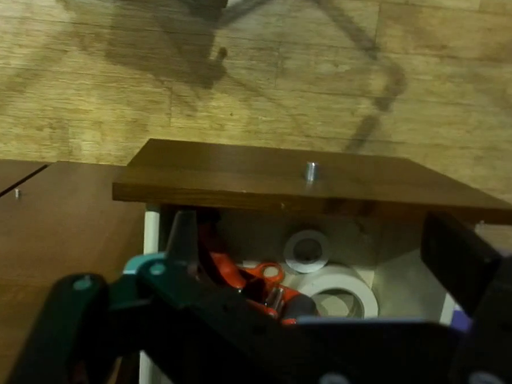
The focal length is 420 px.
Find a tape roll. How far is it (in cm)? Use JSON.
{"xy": [307, 244], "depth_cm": 54.5}
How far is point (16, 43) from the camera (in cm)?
123.5
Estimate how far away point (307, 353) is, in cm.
7.5
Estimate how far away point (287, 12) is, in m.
1.271
